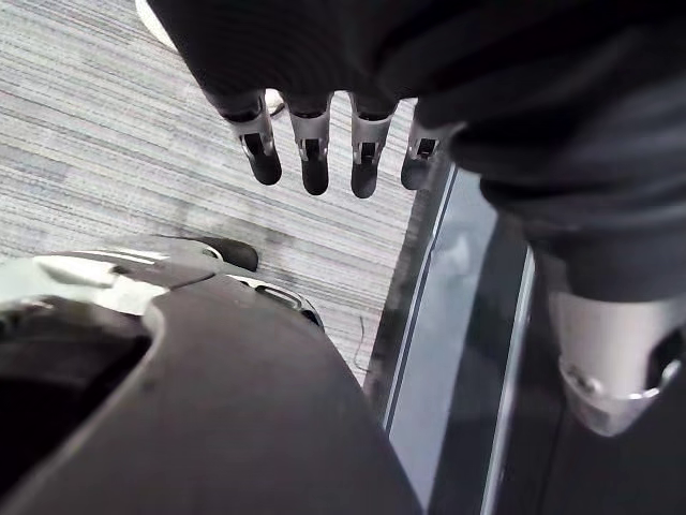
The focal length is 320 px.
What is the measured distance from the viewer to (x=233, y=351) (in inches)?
4.02

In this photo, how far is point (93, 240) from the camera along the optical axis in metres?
0.508

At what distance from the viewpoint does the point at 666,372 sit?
0.075m

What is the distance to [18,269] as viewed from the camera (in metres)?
0.132

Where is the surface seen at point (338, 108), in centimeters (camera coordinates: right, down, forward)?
(-2.8, -29.7, 61.6)

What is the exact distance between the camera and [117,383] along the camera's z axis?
0.294ft

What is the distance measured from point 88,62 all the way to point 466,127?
689 mm

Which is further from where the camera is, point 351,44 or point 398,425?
point 398,425

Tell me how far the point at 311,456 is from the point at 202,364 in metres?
0.039

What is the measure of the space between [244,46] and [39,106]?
64.8cm

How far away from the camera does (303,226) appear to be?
59.2 centimetres

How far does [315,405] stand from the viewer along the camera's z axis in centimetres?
10.0

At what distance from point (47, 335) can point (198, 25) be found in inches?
3.82

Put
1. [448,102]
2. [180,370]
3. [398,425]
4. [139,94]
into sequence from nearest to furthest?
1. [448,102]
2. [180,370]
3. [398,425]
4. [139,94]

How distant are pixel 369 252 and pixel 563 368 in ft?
1.766

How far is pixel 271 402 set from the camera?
0.297ft

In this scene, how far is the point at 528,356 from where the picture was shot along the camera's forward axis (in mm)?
557

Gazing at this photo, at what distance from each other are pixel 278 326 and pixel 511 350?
1.728 ft

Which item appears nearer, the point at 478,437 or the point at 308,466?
the point at 308,466

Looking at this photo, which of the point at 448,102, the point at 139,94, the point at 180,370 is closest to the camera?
the point at 448,102

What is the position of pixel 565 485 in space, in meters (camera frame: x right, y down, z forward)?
(0.326, 0.336, 0.501)

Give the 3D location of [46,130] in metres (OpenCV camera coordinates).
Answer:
(-0.466, -0.207, 0.493)

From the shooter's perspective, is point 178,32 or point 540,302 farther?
point 540,302
